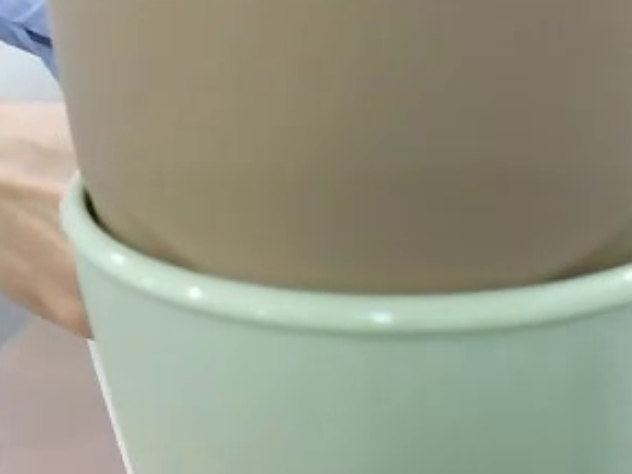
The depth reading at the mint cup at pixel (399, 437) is 6.4 centimetres.
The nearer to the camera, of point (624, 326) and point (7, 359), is point (624, 326).
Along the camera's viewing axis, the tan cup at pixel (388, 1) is 5.2 centimetres out.
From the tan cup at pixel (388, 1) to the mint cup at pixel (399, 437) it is 3.5 centimetres.
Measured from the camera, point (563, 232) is 6.1 centimetres away.
